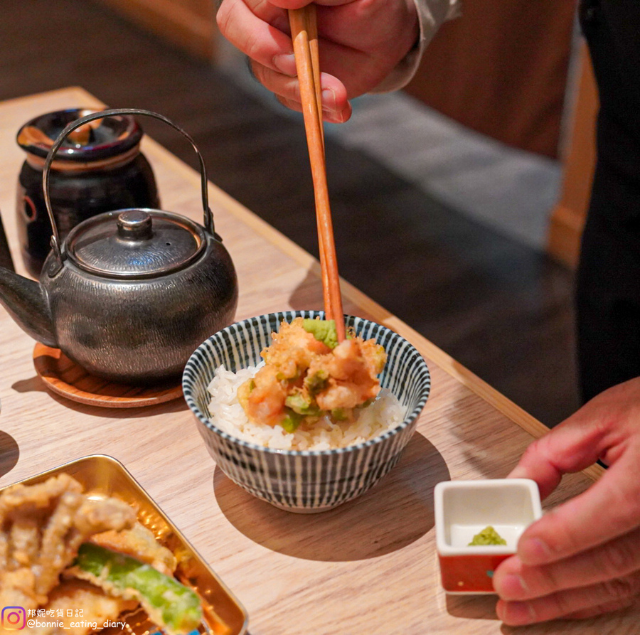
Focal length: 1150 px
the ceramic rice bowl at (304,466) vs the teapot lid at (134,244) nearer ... ceramic rice bowl
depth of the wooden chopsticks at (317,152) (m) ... 0.604
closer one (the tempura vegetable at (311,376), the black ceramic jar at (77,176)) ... tempura vegetable
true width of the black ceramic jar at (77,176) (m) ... 0.098
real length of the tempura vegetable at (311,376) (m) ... 0.072
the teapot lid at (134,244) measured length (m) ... 0.076
